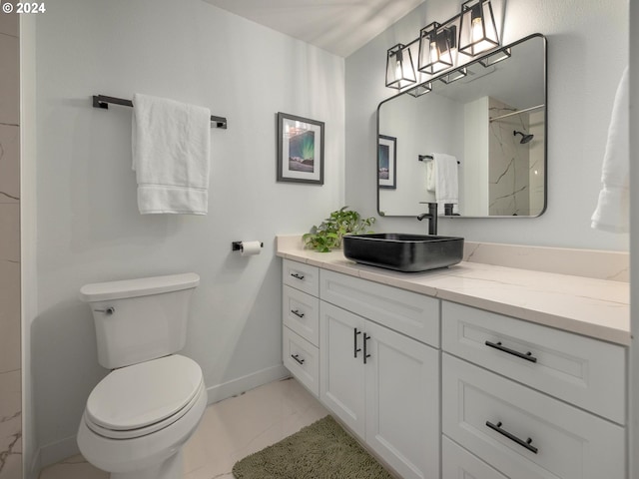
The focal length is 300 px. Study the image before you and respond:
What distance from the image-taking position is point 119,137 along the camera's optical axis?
1.48m

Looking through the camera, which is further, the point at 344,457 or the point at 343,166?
the point at 343,166

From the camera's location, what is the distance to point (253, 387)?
6.34 ft

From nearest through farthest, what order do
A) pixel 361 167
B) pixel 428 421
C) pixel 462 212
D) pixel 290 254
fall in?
pixel 428 421, pixel 462 212, pixel 290 254, pixel 361 167

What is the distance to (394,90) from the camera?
190 cm

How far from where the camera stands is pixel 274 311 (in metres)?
2.00

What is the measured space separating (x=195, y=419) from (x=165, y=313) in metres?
0.55

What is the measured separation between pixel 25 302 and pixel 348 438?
150cm

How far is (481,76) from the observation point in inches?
57.2

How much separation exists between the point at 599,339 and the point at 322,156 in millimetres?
1795

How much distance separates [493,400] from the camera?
0.85 metres

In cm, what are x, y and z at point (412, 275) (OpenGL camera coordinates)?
(36, -14, -116)

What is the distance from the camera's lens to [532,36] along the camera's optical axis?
125cm

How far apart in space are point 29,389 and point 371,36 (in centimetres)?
258

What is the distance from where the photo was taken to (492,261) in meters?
1.40

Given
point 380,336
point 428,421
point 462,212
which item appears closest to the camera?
point 428,421

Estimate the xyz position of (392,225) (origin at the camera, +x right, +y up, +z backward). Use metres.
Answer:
(0.47, 0.09, -1.93)

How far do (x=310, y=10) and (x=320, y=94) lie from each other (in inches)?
19.5

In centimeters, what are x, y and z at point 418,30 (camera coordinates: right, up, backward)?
(56, 119, -172)

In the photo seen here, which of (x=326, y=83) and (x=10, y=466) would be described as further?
(x=326, y=83)

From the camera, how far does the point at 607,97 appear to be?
3.52 ft

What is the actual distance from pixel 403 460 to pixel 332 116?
2.05m
